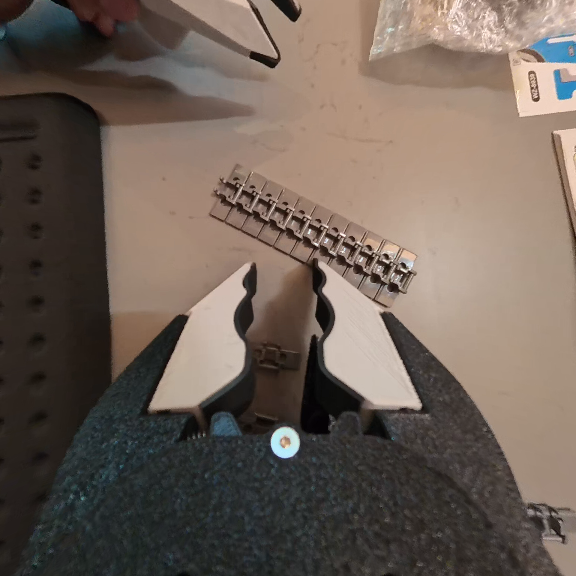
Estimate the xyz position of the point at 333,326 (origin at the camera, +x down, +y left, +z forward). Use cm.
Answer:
(1.4, -1.7, 8.7)

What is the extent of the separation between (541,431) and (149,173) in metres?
0.299

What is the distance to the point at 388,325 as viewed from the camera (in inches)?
3.44

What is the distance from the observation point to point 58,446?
13.5cm

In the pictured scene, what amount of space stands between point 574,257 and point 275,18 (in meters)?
0.257

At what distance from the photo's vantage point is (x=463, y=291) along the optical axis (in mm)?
155

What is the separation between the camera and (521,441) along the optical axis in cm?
14.8

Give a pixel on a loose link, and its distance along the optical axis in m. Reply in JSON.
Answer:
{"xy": [276, 358], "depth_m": 0.150}

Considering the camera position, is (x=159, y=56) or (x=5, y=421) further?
(x=159, y=56)

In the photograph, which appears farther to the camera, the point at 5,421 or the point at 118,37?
the point at 118,37

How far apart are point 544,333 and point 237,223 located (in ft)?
0.681

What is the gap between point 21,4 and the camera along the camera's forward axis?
143 millimetres

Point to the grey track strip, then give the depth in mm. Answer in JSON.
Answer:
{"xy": [311, 237], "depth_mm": 156}

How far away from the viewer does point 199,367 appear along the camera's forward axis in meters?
0.072

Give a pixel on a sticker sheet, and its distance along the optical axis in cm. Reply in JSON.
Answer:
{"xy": [545, 78], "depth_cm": 16.2}

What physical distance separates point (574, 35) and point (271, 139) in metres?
0.215

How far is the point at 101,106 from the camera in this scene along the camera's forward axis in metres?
0.167

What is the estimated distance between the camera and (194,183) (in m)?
0.163

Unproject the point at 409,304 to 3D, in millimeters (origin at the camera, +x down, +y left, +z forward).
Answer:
(11, -78, 155)
